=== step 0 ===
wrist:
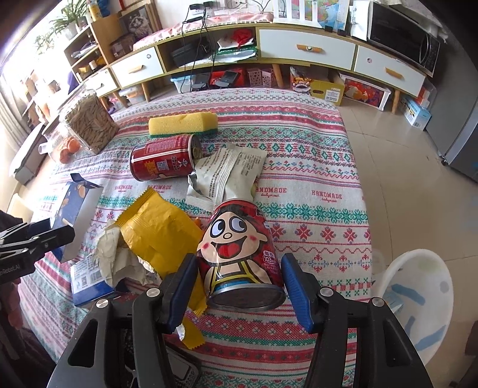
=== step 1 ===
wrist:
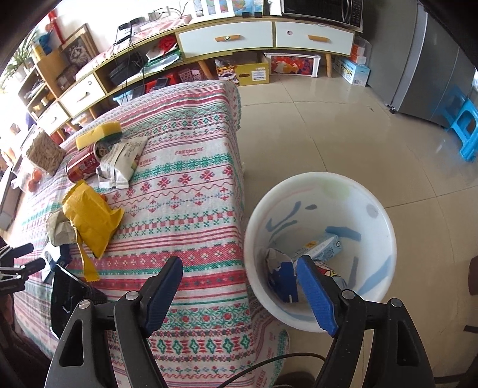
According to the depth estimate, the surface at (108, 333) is 14.2 centimetres from the camera.
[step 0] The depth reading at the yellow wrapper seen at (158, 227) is 14.4 centimetres.
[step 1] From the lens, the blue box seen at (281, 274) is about 24.6 centimetres away.
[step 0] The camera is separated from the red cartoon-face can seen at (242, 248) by 10.8 centimetres.
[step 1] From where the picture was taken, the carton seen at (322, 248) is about 29.5 centimetres away.
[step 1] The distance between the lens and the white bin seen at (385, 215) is 17.6 centimetres.
